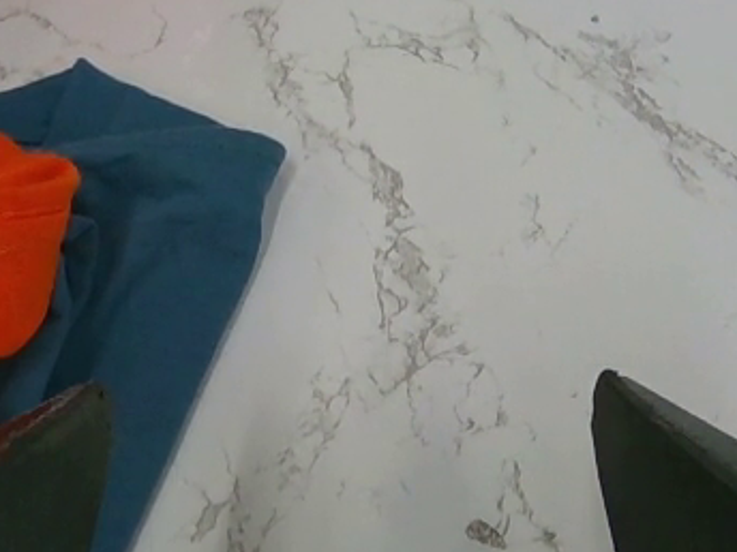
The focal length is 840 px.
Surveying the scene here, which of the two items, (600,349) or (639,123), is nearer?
(600,349)

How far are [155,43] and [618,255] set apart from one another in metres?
0.188

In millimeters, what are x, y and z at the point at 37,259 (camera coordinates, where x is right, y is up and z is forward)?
(-83, 4, 208)

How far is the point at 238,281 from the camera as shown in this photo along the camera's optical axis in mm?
253

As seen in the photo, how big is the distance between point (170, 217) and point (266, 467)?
0.256 ft

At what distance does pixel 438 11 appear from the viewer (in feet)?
1.059

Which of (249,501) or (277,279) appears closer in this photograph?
(249,501)

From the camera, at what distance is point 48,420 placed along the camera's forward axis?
12.1cm

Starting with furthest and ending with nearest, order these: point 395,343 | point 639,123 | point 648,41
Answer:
point 648,41 → point 639,123 → point 395,343

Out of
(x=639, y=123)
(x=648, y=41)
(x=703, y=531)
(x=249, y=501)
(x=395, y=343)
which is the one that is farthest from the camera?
(x=648, y=41)

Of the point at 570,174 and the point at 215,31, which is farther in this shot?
the point at 215,31

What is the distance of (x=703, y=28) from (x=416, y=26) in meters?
0.105

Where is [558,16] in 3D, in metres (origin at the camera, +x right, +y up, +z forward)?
(0.071, 0.098, 0.319)

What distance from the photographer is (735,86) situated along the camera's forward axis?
29.5 centimetres

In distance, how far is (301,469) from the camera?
0.225 metres

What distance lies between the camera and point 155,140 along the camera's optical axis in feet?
0.826

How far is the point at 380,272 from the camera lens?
259 millimetres

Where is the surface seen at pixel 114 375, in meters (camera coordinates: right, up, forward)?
(-0.071, -0.028, 0.233)

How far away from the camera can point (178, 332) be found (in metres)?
0.241

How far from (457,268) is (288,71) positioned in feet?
0.343

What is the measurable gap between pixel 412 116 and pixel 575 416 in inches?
4.74

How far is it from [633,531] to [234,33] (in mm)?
251

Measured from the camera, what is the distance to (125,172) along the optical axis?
9.88 inches
